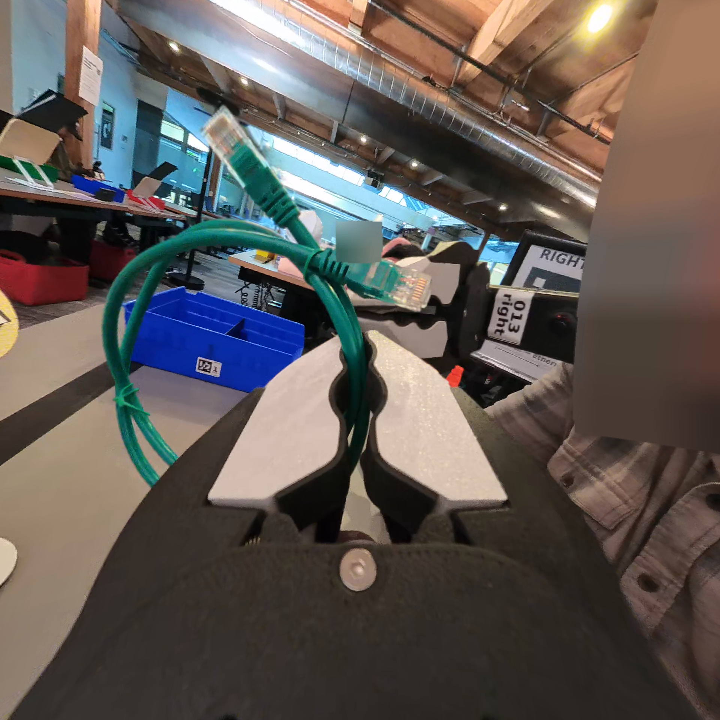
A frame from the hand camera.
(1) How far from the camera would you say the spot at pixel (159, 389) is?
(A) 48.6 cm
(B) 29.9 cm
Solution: (A)
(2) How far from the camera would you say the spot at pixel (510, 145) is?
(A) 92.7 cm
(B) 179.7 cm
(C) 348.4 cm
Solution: (C)
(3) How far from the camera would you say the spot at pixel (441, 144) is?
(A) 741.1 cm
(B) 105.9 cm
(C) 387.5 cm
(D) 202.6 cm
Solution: (C)
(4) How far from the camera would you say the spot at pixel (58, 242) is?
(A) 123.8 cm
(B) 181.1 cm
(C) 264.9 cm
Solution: (C)
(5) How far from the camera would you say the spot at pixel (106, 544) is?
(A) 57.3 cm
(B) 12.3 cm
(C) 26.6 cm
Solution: (C)
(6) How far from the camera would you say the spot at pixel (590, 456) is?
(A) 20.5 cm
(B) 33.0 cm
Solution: (B)
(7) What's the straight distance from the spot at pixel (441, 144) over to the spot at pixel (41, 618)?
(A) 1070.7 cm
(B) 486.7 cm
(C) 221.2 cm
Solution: (B)
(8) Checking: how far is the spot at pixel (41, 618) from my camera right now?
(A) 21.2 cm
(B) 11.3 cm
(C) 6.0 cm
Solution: (A)
